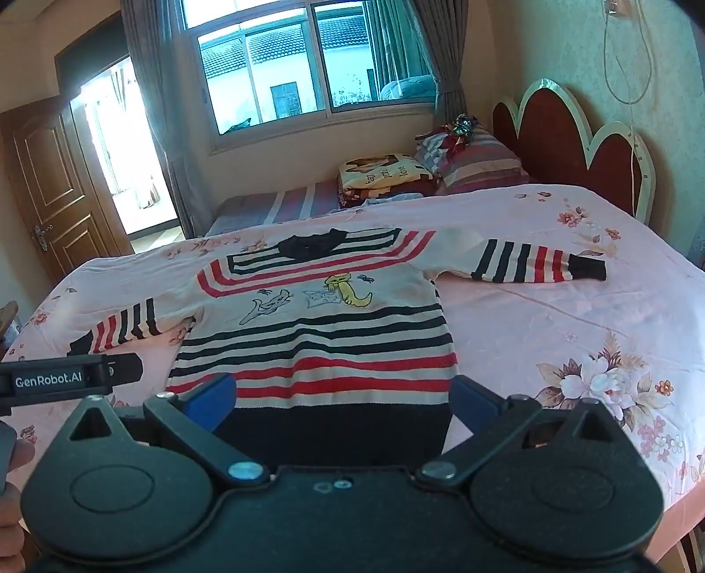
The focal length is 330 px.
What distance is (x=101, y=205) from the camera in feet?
6.799

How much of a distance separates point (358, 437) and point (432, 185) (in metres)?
1.484

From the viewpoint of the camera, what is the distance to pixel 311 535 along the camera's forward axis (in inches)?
1.62

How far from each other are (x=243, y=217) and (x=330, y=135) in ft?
2.614

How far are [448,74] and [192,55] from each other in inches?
67.34

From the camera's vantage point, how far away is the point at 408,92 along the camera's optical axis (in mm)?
2110

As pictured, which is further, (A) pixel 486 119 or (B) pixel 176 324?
(A) pixel 486 119

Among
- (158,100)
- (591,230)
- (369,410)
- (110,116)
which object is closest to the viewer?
(369,410)

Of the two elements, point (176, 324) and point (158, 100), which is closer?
point (176, 324)

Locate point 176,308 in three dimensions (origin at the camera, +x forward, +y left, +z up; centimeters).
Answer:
(61.2, 34.8, -1.9)

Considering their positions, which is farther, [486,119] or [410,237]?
[486,119]

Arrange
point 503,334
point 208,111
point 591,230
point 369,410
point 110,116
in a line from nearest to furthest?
point 369,410
point 503,334
point 591,230
point 208,111
point 110,116

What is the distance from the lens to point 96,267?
0.859 meters

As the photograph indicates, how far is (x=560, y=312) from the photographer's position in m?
0.427

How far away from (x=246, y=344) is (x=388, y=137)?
6.398ft

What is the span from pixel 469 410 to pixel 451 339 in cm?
33.0

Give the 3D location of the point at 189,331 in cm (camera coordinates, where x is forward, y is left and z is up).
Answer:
(53.9, 28.0, -5.7)

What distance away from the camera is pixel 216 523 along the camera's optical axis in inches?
1.62

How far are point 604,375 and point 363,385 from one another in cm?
32.1

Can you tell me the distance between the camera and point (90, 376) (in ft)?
0.354

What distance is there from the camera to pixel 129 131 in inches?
108.68

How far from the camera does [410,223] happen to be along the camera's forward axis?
746mm

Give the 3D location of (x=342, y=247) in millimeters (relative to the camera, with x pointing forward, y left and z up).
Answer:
(685, 8, 109)
